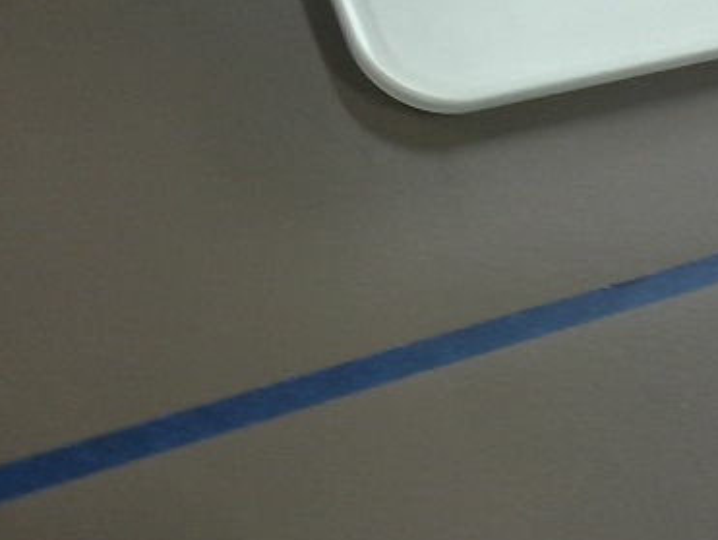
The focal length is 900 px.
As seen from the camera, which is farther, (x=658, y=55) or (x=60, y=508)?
(x=658, y=55)

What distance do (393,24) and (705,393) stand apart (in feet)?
0.58

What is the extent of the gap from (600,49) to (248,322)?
0.17 meters

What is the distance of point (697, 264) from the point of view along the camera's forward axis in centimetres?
31.8

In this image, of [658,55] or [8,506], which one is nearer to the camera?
[8,506]

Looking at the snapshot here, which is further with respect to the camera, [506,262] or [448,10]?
[448,10]

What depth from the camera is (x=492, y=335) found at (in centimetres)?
30.2

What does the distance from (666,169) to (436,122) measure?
88 millimetres

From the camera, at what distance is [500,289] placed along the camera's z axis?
0.31 meters

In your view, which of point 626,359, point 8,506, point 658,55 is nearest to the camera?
point 8,506

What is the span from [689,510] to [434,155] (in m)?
0.15

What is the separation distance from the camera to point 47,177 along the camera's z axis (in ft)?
1.01

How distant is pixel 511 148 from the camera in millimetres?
331

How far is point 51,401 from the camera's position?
0.28 metres

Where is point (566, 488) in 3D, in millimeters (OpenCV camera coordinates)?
(67, 70, 285)

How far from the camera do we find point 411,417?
0.29 m

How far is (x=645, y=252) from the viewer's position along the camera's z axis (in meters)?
0.32

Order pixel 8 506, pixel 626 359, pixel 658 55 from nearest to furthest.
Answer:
pixel 8 506 → pixel 626 359 → pixel 658 55

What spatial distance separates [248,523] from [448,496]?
2.44 inches

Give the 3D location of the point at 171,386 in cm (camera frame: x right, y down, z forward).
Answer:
(-6.0, 3.7, 29.1)

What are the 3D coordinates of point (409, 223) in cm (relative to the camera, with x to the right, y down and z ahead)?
(1.8, -1.6, 31.7)

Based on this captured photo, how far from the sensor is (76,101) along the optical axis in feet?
1.05

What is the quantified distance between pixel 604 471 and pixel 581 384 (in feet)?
0.10
